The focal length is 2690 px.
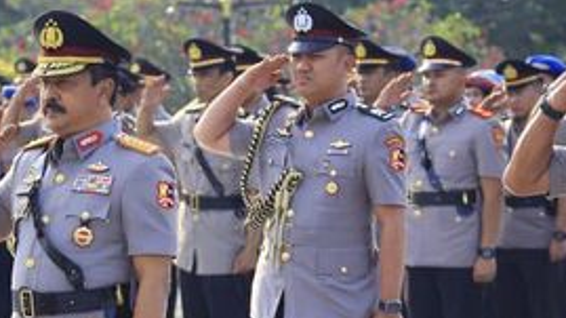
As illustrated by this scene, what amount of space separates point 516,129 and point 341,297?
22.0 ft

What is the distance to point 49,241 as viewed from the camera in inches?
331

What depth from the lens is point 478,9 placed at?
129ft

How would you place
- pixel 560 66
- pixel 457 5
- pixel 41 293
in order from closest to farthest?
pixel 41 293 → pixel 560 66 → pixel 457 5

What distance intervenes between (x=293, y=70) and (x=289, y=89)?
838cm

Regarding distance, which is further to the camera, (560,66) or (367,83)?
(560,66)

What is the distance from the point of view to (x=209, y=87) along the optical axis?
14.9 meters

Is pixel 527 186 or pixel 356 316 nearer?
pixel 527 186

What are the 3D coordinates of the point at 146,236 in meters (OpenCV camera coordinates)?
(-0.43, 0.24, 8.38)

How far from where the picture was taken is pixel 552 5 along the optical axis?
39729 mm

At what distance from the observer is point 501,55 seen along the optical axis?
3706 centimetres

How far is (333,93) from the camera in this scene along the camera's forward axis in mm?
10360

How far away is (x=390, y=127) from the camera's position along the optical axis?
10.4 metres

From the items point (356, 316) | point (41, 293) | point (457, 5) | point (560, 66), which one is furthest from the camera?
point (457, 5)

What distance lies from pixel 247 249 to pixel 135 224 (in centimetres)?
644

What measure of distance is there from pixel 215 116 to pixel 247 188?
36 centimetres

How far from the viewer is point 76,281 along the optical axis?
27.5ft

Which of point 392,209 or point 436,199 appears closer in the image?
point 392,209

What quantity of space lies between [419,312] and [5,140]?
260 inches

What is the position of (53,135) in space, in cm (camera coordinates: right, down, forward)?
(-74, -7, 867)

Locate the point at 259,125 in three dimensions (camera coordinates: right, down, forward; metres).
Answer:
(-0.09, -0.13, 10.55)

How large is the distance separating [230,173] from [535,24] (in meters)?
25.2

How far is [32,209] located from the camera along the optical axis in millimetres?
8507
